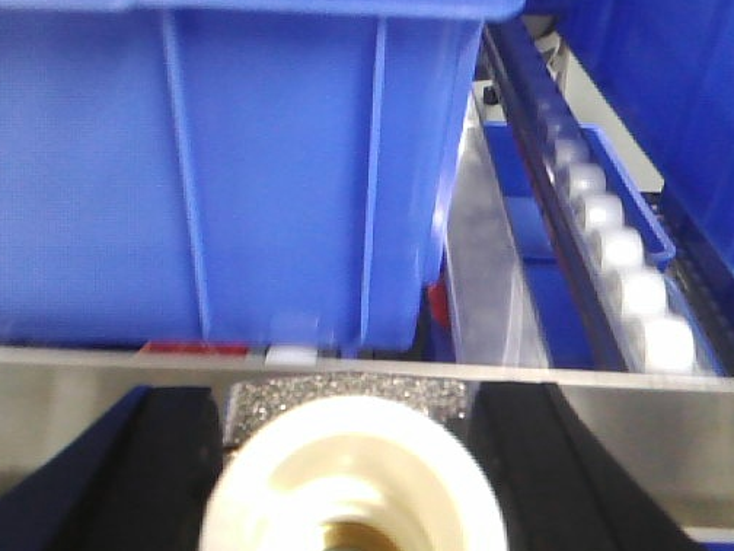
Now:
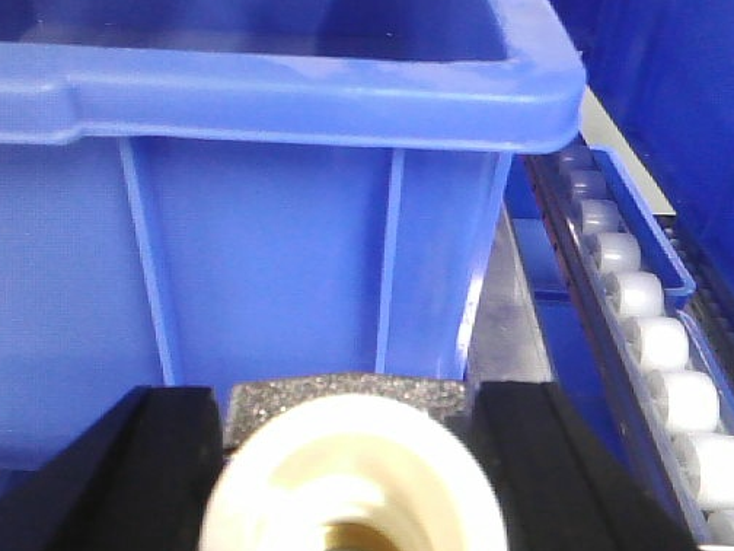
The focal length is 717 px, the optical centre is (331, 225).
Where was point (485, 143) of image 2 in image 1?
[451, 10]
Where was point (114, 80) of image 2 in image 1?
out of view
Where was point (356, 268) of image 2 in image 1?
[349, 139]
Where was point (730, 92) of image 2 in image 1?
[684, 31]
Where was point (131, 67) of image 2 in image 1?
out of view
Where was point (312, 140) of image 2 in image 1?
[313, 8]
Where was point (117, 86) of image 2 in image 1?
out of view
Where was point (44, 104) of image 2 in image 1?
out of view
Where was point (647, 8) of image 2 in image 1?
out of view
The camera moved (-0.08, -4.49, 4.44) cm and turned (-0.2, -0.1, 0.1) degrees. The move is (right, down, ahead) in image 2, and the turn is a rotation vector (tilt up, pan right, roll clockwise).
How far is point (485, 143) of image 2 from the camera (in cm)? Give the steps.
In image 1: (451, 10)
Lens distortion: small
Corrected for the turn = (451, 10) rotated by (0.2, 0.1, -0.1) degrees = (452, 7)
Shift in y = 7 - 143 = -136 px
Pixels from centre = 7 - 225 = -218 px
Depth = (focal length * move down - pixels from centre * move ahead) / shift = (717 * (-4.49) - (-218) * 4.44) / (-136) = (-3219.33 - (-967.92)) / (-136) = -2251.41 / (-136) = 16.6 cm
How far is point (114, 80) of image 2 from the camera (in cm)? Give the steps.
In image 1: out of view, so can't triangulate
Depth by eye: about 16.3 cm
